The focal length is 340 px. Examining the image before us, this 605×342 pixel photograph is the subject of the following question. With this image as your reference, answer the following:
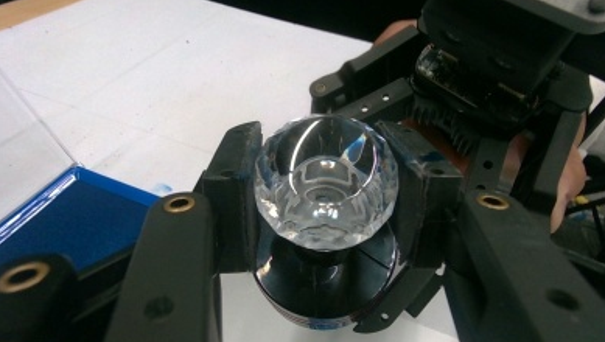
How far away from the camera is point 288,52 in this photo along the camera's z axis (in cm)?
40.1

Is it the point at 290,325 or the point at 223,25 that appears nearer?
the point at 290,325

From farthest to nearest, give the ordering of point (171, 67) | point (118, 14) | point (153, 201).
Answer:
point (118, 14) > point (171, 67) > point (153, 201)

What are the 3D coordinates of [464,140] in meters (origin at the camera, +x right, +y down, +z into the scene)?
(0.066, -0.012, 0.138)

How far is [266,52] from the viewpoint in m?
0.394

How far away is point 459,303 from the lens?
0.074 m

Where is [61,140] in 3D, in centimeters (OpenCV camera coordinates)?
(-18.1, -2.3, 25.1)

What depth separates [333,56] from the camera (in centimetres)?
40.8

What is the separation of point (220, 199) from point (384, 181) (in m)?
0.043

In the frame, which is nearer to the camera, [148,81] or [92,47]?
[148,81]

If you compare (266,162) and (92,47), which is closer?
(266,162)

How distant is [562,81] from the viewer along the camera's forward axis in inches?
5.03

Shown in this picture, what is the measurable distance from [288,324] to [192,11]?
0.420 meters

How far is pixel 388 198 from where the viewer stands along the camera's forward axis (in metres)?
0.089

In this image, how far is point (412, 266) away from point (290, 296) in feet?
0.131

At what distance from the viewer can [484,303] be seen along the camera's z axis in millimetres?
66

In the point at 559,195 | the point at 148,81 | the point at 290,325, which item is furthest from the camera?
the point at 148,81

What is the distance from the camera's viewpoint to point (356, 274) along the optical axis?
113mm

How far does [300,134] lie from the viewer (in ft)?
0.308

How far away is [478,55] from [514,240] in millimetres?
73

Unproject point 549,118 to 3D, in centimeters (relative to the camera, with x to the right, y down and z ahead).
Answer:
(9.5, -2.0, 12.8)

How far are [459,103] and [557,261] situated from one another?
88 mm

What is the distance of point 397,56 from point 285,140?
85 mm
